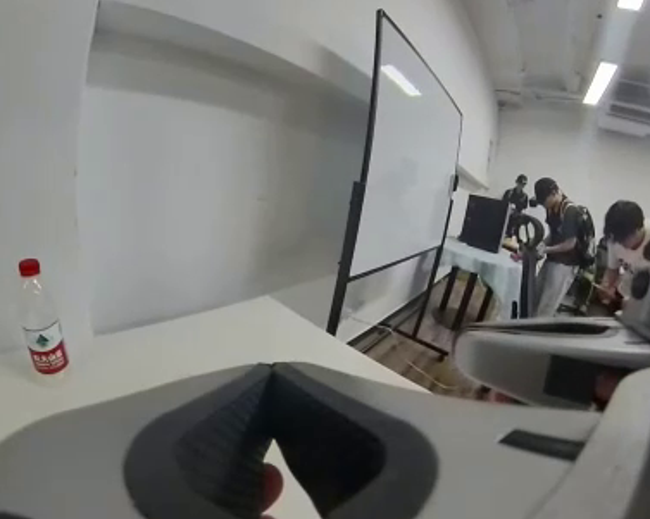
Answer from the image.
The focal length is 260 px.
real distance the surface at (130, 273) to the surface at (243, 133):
56 cm
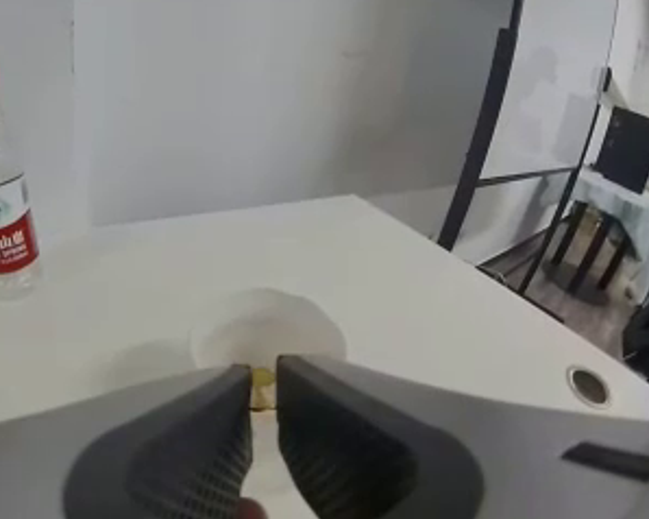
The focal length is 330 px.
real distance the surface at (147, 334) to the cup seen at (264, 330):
12 cm
